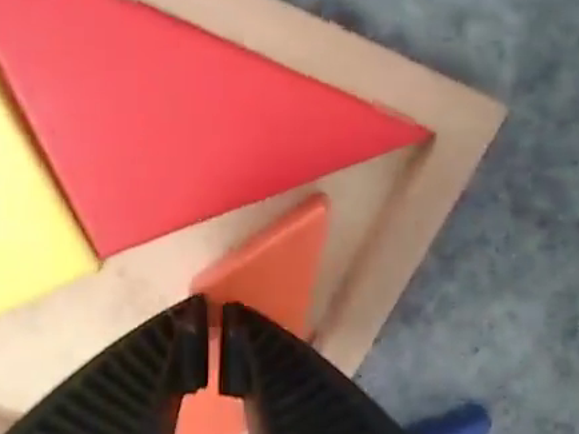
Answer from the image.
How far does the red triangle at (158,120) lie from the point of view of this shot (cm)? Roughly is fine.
~11 cm.
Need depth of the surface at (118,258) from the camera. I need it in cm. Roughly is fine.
~13 cm.
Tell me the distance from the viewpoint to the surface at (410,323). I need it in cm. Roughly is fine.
~14 cm.
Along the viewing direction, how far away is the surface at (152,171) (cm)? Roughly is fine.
~12 cm.
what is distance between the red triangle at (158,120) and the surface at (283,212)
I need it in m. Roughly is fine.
~0.03 m.
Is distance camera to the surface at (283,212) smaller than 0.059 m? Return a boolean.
False
